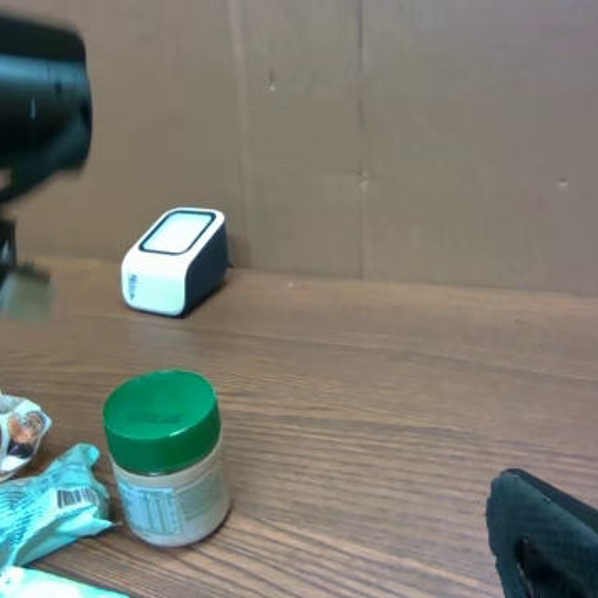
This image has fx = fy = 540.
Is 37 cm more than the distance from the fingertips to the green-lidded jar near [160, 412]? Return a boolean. true
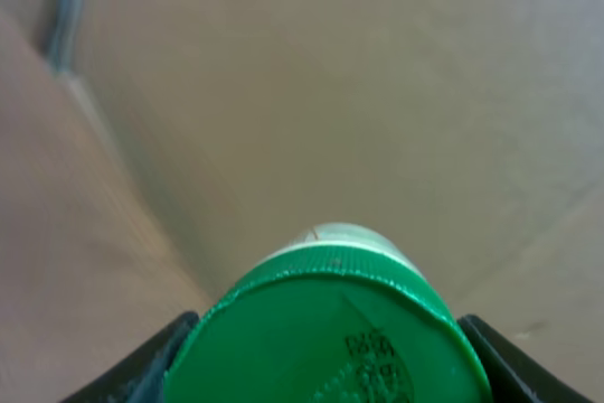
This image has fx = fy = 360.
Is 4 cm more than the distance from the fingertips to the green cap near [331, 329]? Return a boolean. true
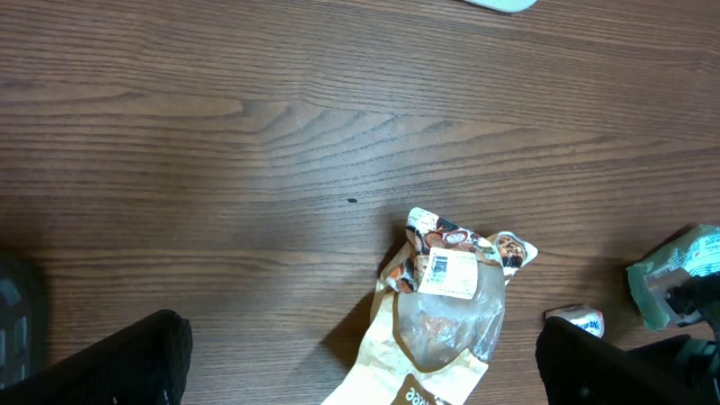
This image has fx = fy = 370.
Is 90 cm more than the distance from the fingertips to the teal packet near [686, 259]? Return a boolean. true
